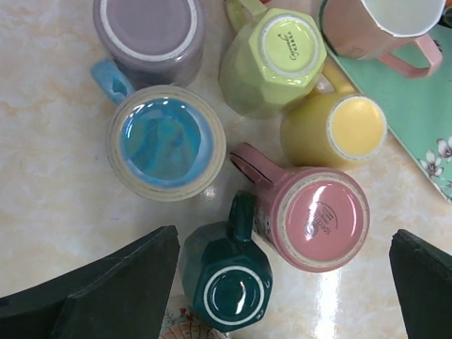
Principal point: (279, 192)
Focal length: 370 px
### What move, in inches along the camera axes (x right, y down, z forward), would bring the gripper's fingertips exactly to the mug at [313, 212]?
(1.0, -0.1, 5.6)

